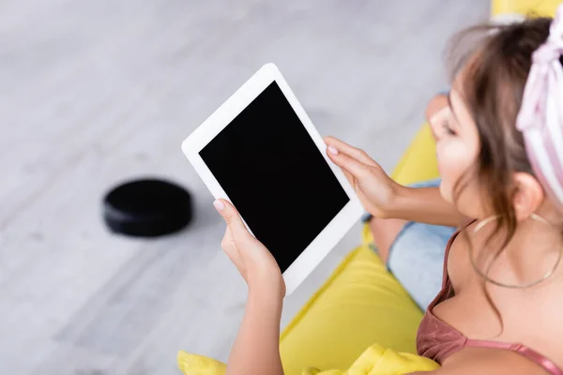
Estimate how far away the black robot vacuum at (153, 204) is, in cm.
242.1
